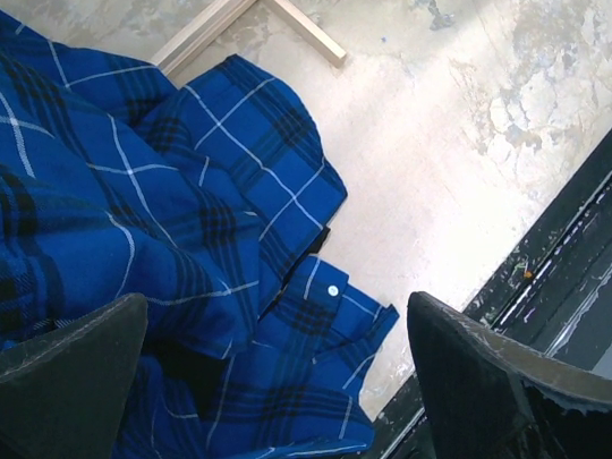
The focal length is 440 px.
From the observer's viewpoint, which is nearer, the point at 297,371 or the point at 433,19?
the point at 297,371

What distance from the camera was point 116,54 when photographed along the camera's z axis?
1.509 feet

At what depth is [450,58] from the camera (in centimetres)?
54.5

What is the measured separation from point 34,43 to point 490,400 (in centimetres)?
52.4

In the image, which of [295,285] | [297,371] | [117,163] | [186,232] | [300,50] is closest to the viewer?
[117,163]

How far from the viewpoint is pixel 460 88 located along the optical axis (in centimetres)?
54.1

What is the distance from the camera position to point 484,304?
0.505m

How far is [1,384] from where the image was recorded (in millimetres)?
74

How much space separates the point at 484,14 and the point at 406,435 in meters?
0.518

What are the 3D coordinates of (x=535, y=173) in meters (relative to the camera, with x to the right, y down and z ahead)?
(0.277, -0.067, 0.533)

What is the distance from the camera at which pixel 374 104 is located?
52.8cm

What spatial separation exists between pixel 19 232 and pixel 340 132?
16.18 inches

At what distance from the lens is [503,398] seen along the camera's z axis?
8.1 centimetres

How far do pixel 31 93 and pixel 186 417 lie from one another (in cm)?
23.1

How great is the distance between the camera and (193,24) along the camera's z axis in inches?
18.80

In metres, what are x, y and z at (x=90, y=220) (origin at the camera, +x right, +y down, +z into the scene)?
(-0.091, -0.004, 0.184)

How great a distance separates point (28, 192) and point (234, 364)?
0.303 m

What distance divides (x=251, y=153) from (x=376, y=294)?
0.210m

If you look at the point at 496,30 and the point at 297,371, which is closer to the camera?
the point at 297,371

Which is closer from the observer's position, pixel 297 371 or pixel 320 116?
pixel 297 371

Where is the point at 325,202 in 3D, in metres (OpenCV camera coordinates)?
(0.022, -0.031, 0.499)

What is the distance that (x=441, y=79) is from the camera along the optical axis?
1.772 feet

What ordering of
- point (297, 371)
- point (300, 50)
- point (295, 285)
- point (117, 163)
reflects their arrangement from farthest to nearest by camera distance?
point (300, 50)
point (295, 285)
point (297, 371)
point (117, 163)
